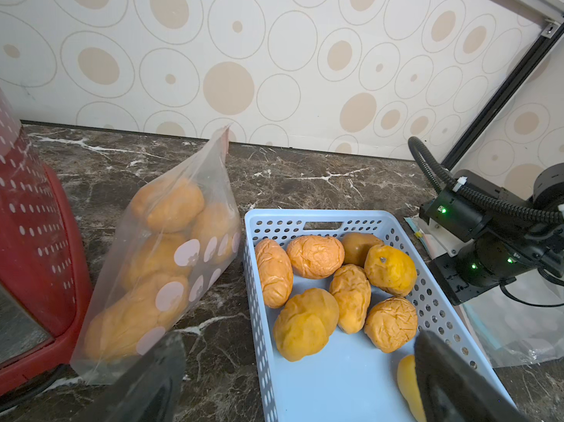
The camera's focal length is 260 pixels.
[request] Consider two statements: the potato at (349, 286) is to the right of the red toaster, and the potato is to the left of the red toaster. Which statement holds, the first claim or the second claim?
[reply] The first claim.
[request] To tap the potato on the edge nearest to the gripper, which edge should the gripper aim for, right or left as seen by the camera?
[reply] Left.
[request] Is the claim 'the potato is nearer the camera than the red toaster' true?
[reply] No.
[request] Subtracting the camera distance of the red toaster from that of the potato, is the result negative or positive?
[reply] Positive.
